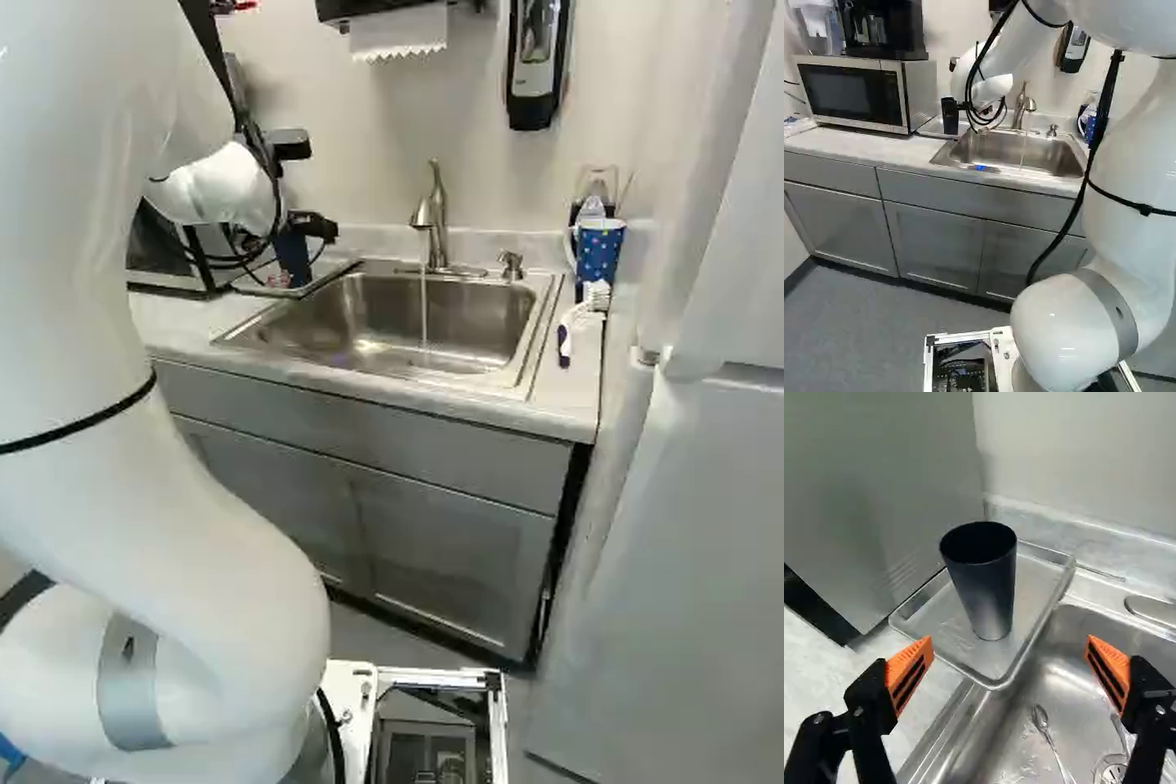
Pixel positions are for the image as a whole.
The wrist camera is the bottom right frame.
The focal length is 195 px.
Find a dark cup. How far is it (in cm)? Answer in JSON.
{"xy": [980, 589], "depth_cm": 22.1}
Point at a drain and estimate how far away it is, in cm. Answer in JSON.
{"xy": [1114, 773], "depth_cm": 37.4}
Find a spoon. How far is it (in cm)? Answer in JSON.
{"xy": [1041, 719], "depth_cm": 42.3}
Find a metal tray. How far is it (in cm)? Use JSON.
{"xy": [953, 638], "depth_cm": 32.2}
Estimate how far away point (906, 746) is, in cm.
23.5
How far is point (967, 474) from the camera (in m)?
0.359
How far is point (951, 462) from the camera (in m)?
0.316
